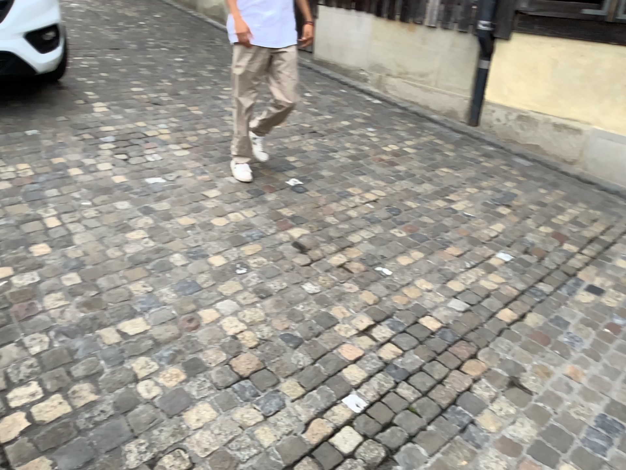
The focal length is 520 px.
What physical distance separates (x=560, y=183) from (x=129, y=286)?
3.18 meters

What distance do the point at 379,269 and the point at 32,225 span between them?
1689 mm

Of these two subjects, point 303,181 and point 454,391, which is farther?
point 303,181

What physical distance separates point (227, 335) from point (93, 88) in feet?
11.2

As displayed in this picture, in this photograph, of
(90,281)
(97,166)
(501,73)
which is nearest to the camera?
(90,281)

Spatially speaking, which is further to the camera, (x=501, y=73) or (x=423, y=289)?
(x=501, y=73)

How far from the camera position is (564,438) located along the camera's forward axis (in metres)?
1.76

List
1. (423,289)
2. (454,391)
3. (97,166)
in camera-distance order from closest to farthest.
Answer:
(454,391) < (423,289) < (97,166)

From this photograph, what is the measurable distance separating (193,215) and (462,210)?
166 centimetres

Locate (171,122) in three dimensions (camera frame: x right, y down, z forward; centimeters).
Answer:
(-106, -88, 403)

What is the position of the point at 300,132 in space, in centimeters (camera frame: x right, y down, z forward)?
(-6, -84, 423)

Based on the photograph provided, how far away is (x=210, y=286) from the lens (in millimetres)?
2273

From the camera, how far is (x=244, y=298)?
223 centimetres

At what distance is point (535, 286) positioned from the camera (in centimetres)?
259

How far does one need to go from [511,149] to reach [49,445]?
4.11m

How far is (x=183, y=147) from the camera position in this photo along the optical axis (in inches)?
143

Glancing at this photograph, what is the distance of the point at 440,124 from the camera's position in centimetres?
491

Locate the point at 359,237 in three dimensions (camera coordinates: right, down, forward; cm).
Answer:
(28, 1, 281)

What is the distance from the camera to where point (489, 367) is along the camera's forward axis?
2.04m

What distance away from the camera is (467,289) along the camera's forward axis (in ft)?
8.19

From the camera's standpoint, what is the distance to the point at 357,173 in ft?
11.8

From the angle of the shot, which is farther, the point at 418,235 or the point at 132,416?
the point at 418,235

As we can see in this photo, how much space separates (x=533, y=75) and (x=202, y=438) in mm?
3856
